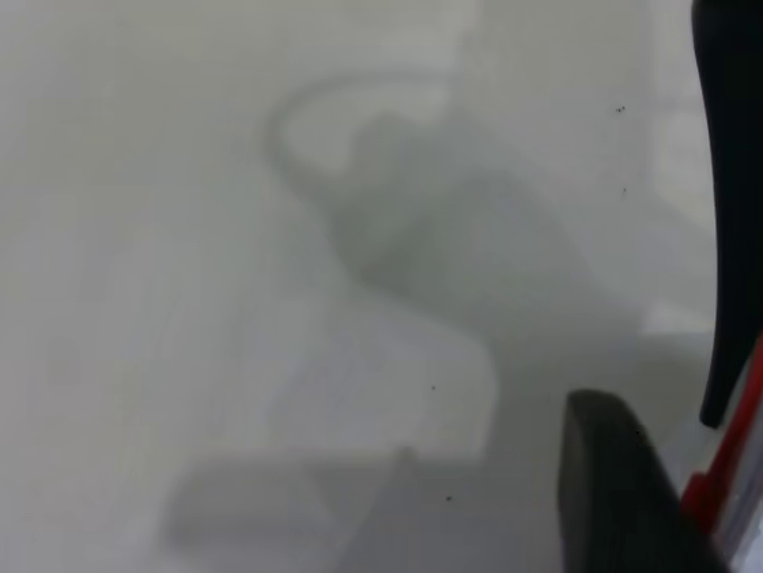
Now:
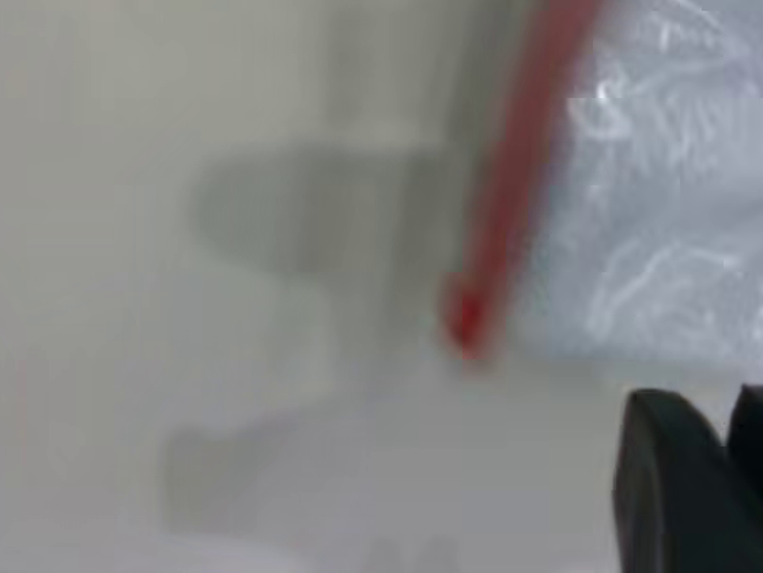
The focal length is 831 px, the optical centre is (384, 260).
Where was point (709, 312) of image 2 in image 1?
out of view
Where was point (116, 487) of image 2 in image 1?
out of view
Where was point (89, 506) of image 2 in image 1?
out of view
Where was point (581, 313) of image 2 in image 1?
out of view
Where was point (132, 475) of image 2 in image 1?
out of view
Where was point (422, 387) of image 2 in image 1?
out of view
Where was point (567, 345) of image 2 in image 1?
out of view
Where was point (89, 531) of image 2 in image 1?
out of view
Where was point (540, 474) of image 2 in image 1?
out of view
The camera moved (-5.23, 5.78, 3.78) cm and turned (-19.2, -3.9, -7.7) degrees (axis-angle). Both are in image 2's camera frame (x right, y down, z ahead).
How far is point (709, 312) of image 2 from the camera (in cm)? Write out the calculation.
In image 1: out of view, so can't triangulate
Depth by eye ≈ 22.1 cm
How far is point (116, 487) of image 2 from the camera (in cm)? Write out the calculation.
In image 1: out of view, so can't triangulate
Depth by eye ≈ 21.7 cm
